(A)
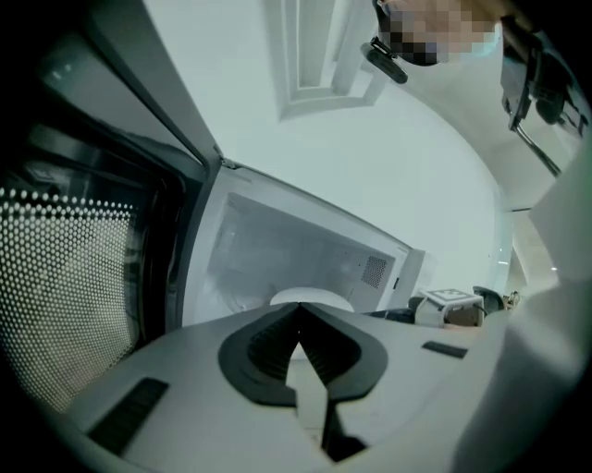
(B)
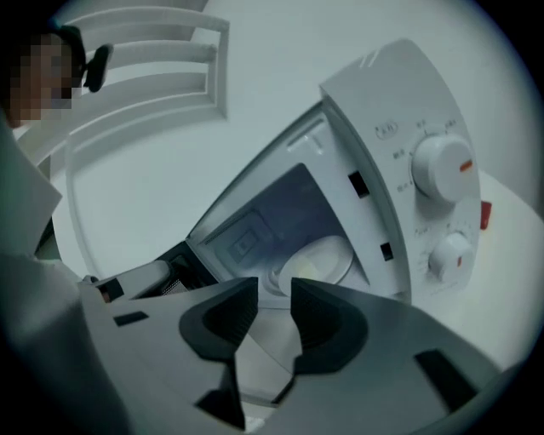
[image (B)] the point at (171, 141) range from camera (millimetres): 506
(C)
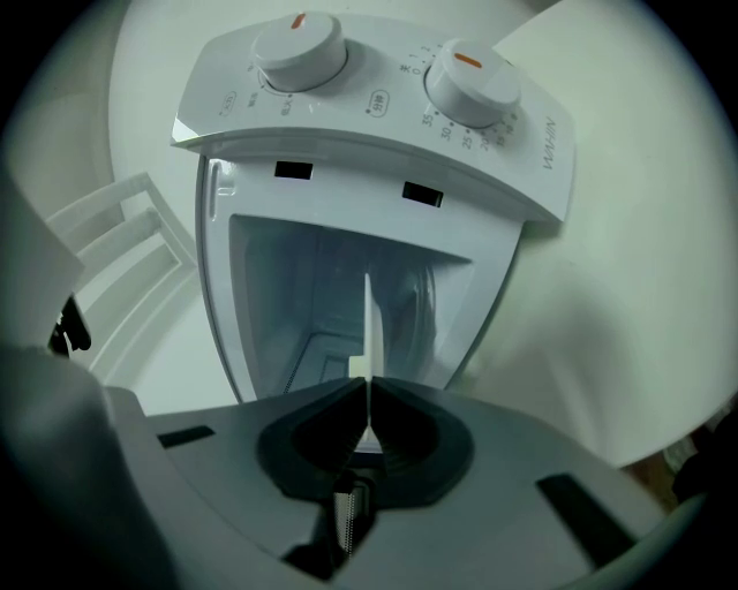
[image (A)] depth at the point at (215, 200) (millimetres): 129
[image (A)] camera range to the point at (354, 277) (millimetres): 291
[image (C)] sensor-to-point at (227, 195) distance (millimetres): 88
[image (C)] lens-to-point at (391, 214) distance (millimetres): 95
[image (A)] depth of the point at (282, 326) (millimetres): 81
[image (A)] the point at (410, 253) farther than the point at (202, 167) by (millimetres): 140
